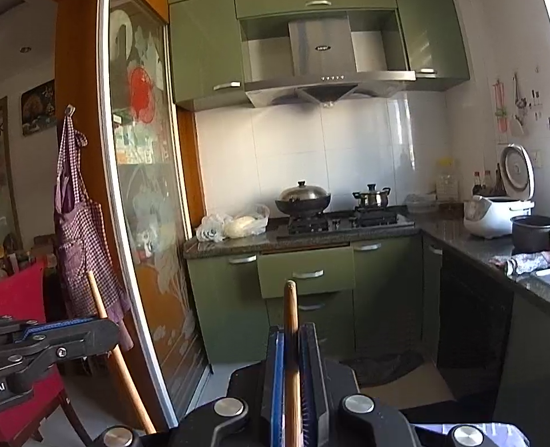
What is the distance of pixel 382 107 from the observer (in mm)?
2205

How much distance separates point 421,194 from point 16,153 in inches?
129.40

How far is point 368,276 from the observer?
179.3cm

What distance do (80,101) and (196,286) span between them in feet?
3.735

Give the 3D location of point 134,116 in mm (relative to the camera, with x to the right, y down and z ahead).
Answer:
(-645, -500, 1485)

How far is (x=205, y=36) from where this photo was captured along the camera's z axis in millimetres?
1826

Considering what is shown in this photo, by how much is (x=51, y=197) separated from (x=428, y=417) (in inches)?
118.90

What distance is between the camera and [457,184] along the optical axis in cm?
214.3

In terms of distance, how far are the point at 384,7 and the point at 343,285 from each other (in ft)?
5.305

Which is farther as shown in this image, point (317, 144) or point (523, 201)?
point (317, 144)

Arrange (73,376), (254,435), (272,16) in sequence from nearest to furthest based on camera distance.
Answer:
(254,435) → (272,16) → (73,376)

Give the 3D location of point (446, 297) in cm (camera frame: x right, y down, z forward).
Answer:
(78.2, 32.4, 144.3)

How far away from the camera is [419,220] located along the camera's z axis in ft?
6.356

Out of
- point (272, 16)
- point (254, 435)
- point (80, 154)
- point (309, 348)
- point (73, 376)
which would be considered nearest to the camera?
point (254, 435)

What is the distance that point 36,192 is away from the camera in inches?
98.32

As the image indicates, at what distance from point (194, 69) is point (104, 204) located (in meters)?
1.024

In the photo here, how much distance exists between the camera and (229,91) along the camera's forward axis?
1.867 m

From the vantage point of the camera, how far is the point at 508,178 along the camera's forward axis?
143.2cm

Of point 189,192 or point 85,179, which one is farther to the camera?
point 189,192

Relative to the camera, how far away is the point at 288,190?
79.51 inches

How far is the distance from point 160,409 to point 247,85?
165.7cm

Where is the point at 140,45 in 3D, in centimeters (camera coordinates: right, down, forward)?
(-68.3, -91.2, 153.6)

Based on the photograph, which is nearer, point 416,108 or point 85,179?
point 85,179
